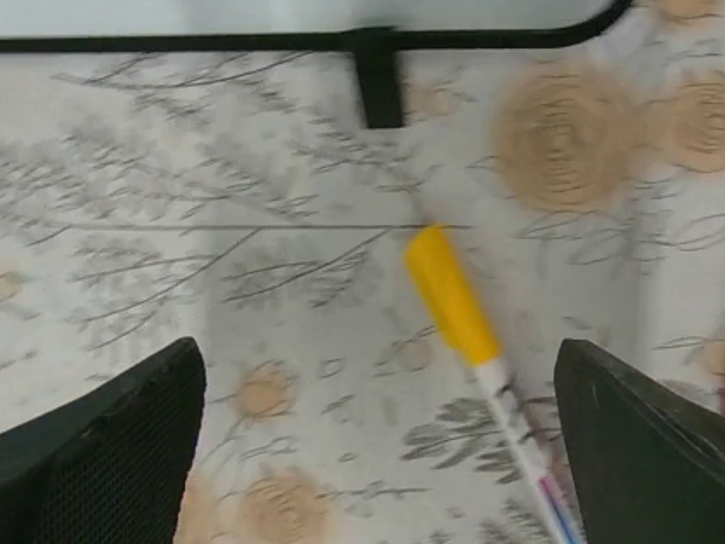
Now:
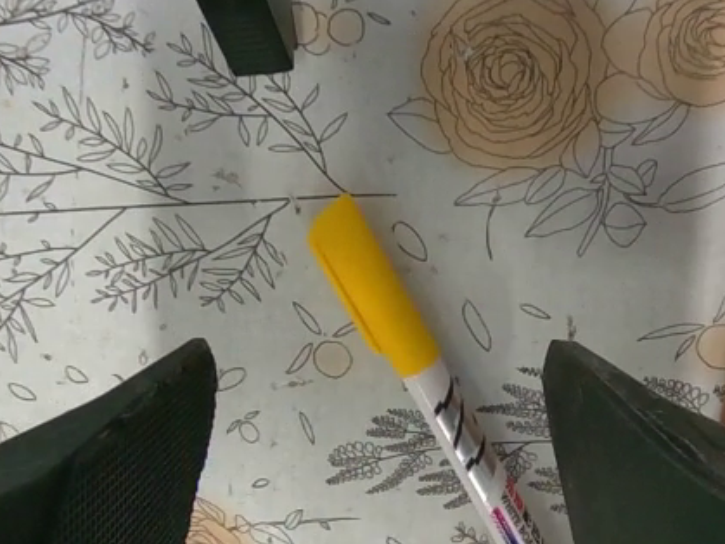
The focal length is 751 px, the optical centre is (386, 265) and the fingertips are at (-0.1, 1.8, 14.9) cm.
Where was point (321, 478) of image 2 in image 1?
[397, 455]
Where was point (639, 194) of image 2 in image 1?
[658, 235]
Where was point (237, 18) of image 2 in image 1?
[376, 86]
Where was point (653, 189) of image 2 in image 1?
[668, 232]
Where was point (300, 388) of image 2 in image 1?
[387, 378]
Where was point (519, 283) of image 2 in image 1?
[565, 299]
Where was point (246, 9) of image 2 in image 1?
[382, 81]
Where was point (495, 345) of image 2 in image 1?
[545, 348]
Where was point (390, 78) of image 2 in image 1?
[471, 141]
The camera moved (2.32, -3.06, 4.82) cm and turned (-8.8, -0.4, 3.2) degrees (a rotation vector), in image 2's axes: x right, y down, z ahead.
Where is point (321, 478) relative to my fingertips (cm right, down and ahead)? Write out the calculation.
Same point in image 1: (397, 455)
Lens distortion: small
With the camera's turn undone = (397, 455) rotated by (8.8, 0.4, -3.2) degrees = (409, 335)
Parallax in y = 335 − 478 = -143 px
Pixels from centre = 335 − 265 = 70 px
Depth = (focal length × move down − pixels from centre × move ahead) / parallax = (751 × (-3.06) − 70 × 4.82) / (-143) = (-2298.06 − 337.4) / (-143) = -2635.46 / (-143) = 18.4 cm
Right of the camera = (x − centre x) × depth / focal length = (321 − 386) × 18.4 / 751 = -1.6 cm
Down from the camera = (y − centre y) × depth / focal length = (478 − 265) × 18.4 / 751 = 5.2 cm
From the fingertips = (right, down, depth) − fingertips = (-1.6, 5.2, 18.4) − (-0.1, 1.8, 14.9) = (-1.5, 3.4, 3.5) cm
Between the fingers? no
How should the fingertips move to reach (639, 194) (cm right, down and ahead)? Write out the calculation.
Same point in image 1: (658, 235)
Lens distortion: small
With the camera's turn undone = (658, 235) rotated by (8.8, 0.4, -3.2) degrees = (664, 102)
Parallax in y = 102 − 194 = -92 px
Pixels from centre = 102 − 265 = -163 px
Depth = (focal length × move down − pixels from centre × move ahead) / parallax = (751 × (-3.06) − (-163) × 4.82) / (-92) = (-2298.06 − (-785.66)) / (-92) = -1512.4 / (-92) = 16.4 cm
Right of the camera = (x − centre x) × depth / focal length = (639 − 386) × 16.4 / 751 = 5.5 cm
Down from the camera = (y − centre y) × depth / focal length = (194 − 265) × 16.4 / 751 = -1.6 cm
From the fingertips = (right, down, depth) − fingertips = (5.5, -1.6, 16.4) − (-0.1, 1.8, 14.9) = (5.6, -3.4, 1.5) cm
Between the fingers? no
